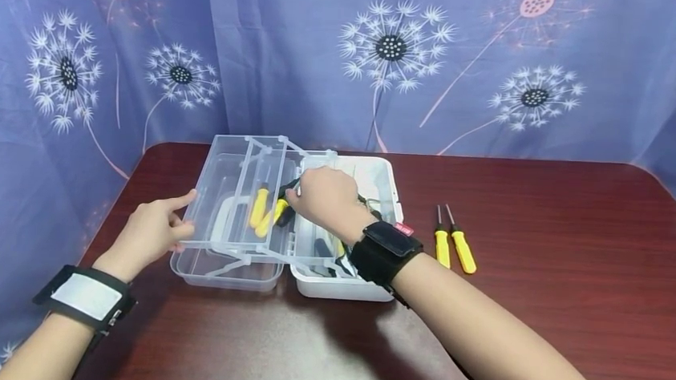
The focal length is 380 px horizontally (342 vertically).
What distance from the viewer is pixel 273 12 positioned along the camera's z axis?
21.22 inches

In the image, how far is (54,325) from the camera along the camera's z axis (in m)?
0.344

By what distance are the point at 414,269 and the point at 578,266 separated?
0.363m

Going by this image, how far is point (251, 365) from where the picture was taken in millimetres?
490

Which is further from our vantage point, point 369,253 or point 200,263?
point 200,263

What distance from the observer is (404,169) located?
799 millimetres

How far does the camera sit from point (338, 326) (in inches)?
21.26

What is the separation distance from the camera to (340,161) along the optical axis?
0.680 metres

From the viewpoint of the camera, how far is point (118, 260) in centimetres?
39.4

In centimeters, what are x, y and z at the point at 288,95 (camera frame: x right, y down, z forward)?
(-8.9, -19.0, 67.6)

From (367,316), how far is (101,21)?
617 millimetres

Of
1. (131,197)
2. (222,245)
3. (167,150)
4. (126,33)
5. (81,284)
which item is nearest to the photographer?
(81,284)

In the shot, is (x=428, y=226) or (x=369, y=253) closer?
(x=369, y=253)

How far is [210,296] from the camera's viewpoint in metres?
0.551

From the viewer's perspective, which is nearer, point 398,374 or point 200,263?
point 398,374

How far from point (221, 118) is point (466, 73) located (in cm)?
44.9

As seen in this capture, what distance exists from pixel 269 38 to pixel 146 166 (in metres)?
0.378

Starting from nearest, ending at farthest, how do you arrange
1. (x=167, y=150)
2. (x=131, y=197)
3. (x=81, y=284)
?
(x=81, y=284)
(x=131, y=197)
(x=167, y=150)

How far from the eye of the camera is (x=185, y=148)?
776 mm

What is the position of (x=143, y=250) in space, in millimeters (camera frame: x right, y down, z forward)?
(-217, 76, 412)

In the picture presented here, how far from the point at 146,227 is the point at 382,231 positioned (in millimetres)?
266

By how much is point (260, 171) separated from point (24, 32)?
368 millimetres

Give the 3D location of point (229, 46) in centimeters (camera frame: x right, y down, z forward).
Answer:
(-17.3, -25.8, 58.0)
